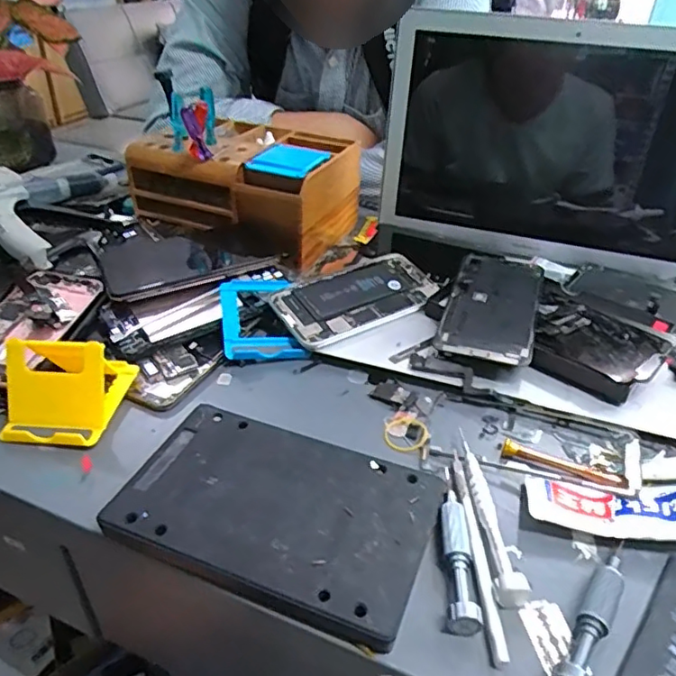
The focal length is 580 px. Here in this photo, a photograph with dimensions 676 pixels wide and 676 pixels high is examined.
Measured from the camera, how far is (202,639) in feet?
1.580

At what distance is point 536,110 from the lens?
45.36 inches

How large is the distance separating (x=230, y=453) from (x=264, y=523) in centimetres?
6.2

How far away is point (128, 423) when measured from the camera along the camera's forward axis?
414mm

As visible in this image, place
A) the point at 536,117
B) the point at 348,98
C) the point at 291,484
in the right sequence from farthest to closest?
the point at 536,117
the point at 348,98
the point at 291,484

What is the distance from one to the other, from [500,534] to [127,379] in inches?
11.24

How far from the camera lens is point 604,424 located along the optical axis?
41.4 cm

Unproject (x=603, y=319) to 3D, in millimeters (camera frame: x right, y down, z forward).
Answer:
(214, -15, 469)

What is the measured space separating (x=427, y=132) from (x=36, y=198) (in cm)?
87.6

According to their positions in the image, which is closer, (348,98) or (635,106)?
(348,98)

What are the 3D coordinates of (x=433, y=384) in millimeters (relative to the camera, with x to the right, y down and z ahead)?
(73, 36, 445)

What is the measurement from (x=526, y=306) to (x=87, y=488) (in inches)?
14.04

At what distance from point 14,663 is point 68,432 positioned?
724 mm

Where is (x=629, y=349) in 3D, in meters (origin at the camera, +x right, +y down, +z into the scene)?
(0.220, 0.008, 0.439)

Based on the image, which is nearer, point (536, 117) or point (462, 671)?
point (462, 671)

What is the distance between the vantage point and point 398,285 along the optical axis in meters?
0.532

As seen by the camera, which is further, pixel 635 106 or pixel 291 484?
pixel 635 106

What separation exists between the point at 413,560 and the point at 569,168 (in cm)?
114.0

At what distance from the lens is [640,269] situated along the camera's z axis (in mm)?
566

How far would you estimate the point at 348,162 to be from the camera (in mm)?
595

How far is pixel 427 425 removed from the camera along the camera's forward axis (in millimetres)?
418

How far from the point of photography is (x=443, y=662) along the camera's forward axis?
28.9 centimetres

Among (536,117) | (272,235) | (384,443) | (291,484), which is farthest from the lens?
(536,117)
